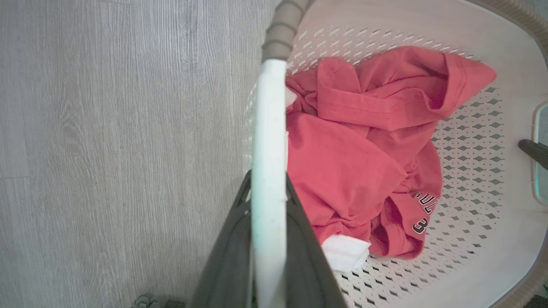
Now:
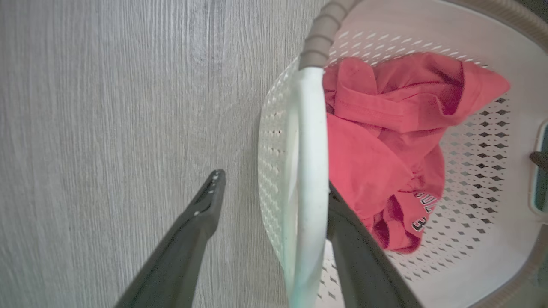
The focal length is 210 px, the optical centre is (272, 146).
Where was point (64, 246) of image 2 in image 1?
[117, 156]
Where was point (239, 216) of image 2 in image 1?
[210, 144]
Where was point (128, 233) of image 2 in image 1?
[151, 150]
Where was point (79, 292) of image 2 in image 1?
[124, 183]
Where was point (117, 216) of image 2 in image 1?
[145, 141]
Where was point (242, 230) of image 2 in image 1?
[212, 152]
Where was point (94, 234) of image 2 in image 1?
[133, 150]
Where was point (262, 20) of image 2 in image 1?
[217, 40]
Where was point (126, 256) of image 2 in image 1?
[150, 163]
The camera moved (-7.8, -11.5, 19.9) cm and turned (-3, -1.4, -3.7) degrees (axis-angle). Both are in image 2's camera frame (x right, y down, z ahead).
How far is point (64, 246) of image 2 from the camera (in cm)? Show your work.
Match in image 1: (117, 156)
Lens distortion: too large to triangulate
Depth by eye ≈ 18.9 cm
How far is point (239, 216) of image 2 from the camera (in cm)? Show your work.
Match in image 1: (210, 144)
Lens distortion: small
Without the rotation = (210, 144) rotated by (3, 1.4, 3.7) degrees = (216, 129)
Parallax in y = 129 - 216 = -87 px
Pixels from centre = 129 - 146 = -17 px
Depth = (focal length * move down - pixels from centre * move ahead) / parallax = (210 * (-11.5) - (-17) * 19.9) / (-87) = (-2415 - (-338.3)) / (-87) = -2076.7 / (-87) = 23.9 cm
